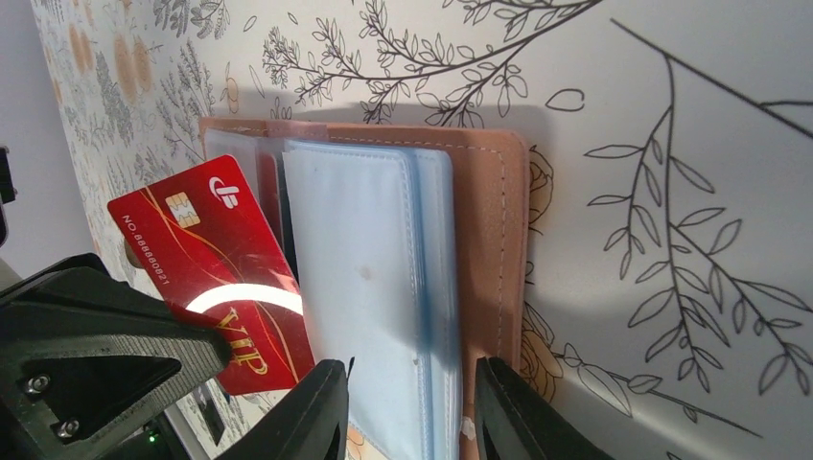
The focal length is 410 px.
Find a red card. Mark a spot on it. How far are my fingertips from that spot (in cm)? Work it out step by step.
Where the fingertips would meet: at (416, 380), depth ≈ 9.5 cm
Red card: at (190, 220), depth ≈ 13.2 cm
Forward = object depth - fingertip depth = 13.2 - 9.5 = 3.7 cm
Right of the fingertips ≈ -7.2 cm
Down from the fingertips ≈ -3.8 cm
Total distance = √(forward² + right² + down²) = √(3.7² + (-7.2)² + (-3.8)²) = 8.9 cm
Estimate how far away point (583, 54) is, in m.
0.07
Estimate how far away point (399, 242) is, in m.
0.09
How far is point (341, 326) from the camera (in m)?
0.12
